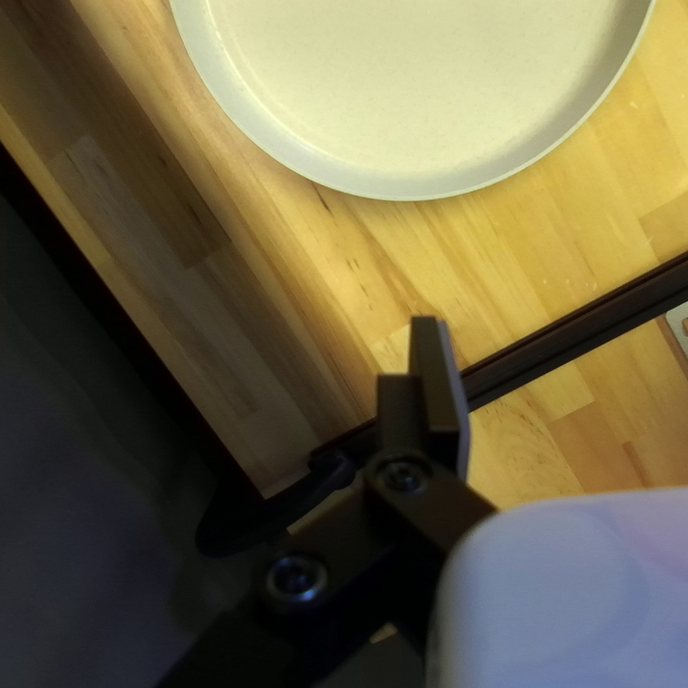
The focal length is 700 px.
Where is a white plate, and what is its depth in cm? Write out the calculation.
Position in the image: (405, 84)
Endpoints: (209, 88), (609, 88)
Size in the image = 609 - 209 = 400 px
Physical size ≈ 21.3 cm
Depth = focal length × physical size / size in the image = 700 × 21.3 / 400 = 37.3 cm
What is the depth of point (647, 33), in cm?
37.0
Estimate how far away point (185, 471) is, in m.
0.510
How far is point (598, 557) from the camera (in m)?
0.072
